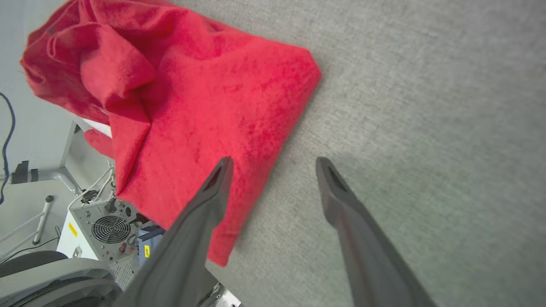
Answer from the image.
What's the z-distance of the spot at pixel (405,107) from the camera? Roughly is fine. 0.10m.
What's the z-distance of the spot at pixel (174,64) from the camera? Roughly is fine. 0.16m.
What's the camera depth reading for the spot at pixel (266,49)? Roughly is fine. 0.12m.
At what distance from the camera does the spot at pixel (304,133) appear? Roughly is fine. 0.12m.
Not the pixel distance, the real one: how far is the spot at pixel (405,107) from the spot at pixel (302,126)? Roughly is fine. 0.05m.
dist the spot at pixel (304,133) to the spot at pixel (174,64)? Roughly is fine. 0.11m.
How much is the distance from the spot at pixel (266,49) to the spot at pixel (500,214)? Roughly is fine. 0.14m.
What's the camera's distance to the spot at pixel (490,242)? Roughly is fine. 0.09m.
